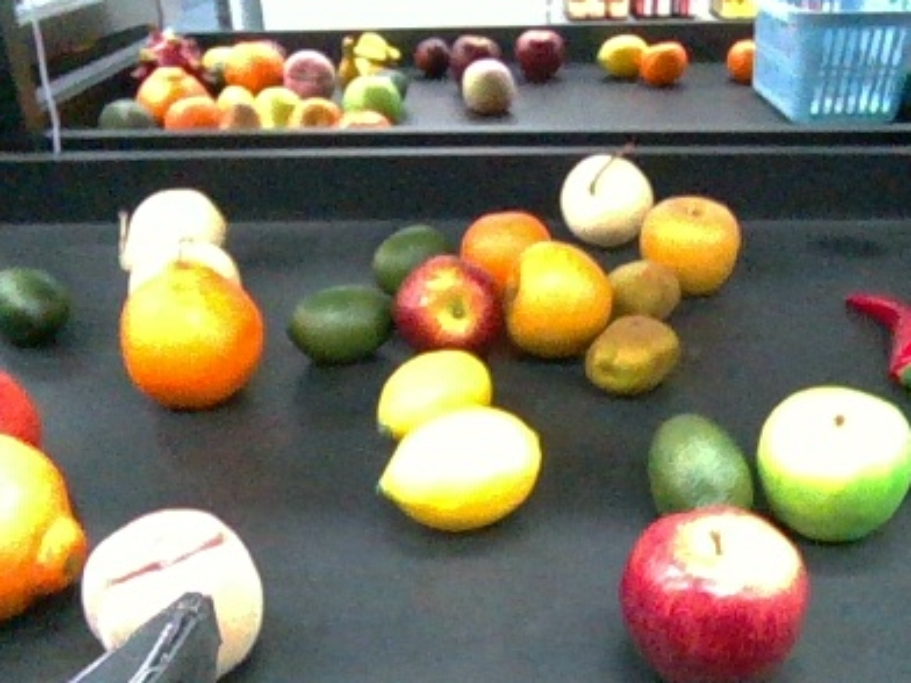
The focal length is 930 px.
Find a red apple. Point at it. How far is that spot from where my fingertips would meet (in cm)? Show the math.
Where the fingertips would meet: pixel (584, 630), depth ≈ 10.0 cm
Red apple: pixel (714, 593), depth ≈ 39.2 cm
Ahead = object depth - fingertip depth = 39.2 - 10.0 = 29.2 cm
Right of the fingertips ≈ 7.8 cm
Down from the fingertips ≈ 5.0 cm
Total distance = √(ahead² + right² + down²) = √(29.2² + 7.8² + 5.0²) = 30.6 cm
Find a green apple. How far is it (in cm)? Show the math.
Location: (837, 461)
Opposite edges: (836, 386), (836, 542)
Size in pixels = 542 - 386 = 156 px
Real size ≈ 9.1 cm
Distance from the camera = focal length × real size / size in pixels = 930 × 9.1 / 156 = 54.2 cm
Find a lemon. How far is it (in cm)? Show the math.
Location: (458, 468)
Opposite edges: (402, 437), (527, 499)
Size in pixels = √((527 - 402)² + (499 - 437)²) = 140 px
Real size ≈ 8.0 cm
Distance from the camera = focal length × real size / size in pixels = 930 × 8.0 / 140 = 53.1 cm
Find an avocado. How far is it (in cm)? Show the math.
Location: (700, 463)
Opposite edges: (646, 466), (746, 458)
Size in pixels = √((746 - 646)² + (466 - 458)²) = 100 px
Real size ≈ 5.7 cm
Distance from the camera = focal length × real size / size in pixels = 930 × 5.7 / 100 = 53.0 cm
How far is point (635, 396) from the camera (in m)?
0.670
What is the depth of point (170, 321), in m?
0.628
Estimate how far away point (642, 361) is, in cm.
66.1
